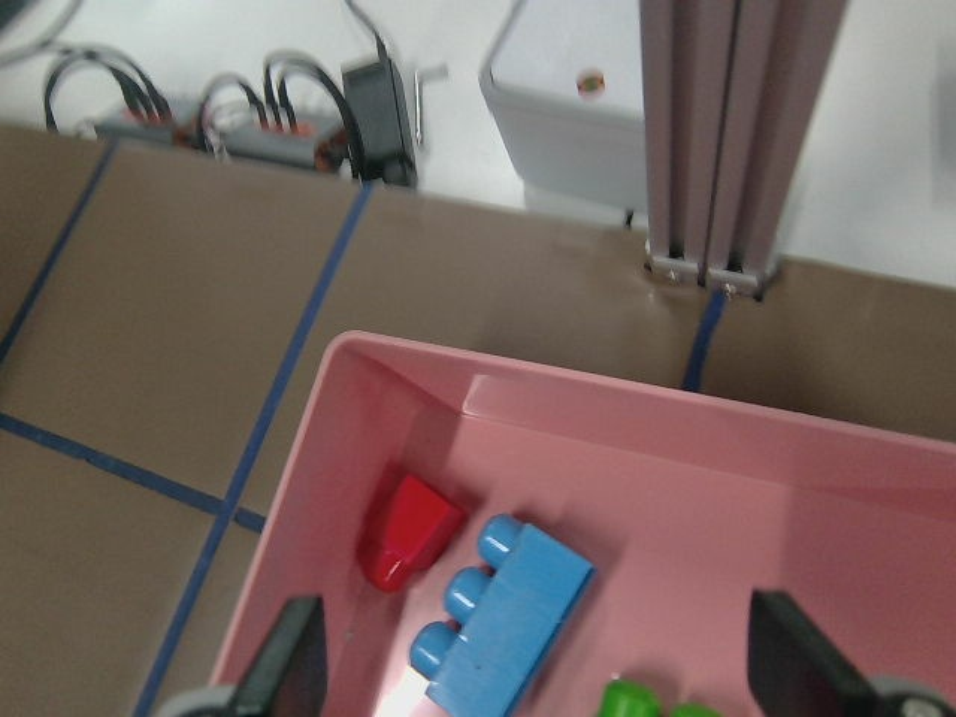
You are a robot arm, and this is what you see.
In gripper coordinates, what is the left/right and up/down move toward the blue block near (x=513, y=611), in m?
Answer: right 0.003, down 0.080
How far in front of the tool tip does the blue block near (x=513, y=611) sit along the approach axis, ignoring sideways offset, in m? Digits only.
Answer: 0.169
